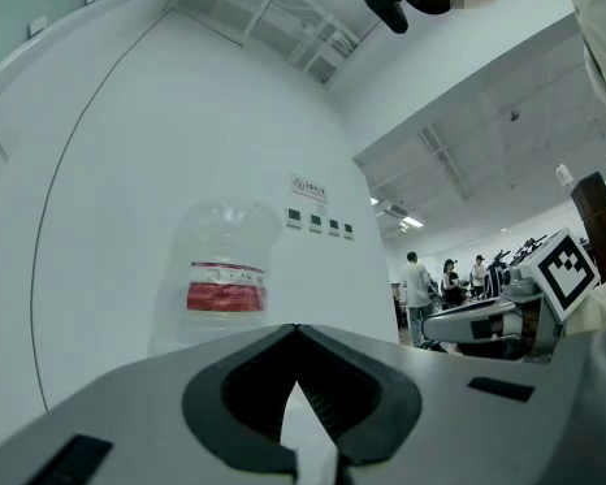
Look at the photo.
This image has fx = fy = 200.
Comparing how far the bottle at [225, 280] and the spot at [347, 107] are from the camera, the nearer is the bottle at [225, 280].
From the camera, the spot at [228, 122] is more distant than the spot at [152, 135] by 10 in.
In this image, the depth of the spot at [475, 191] is roughly 174 in.
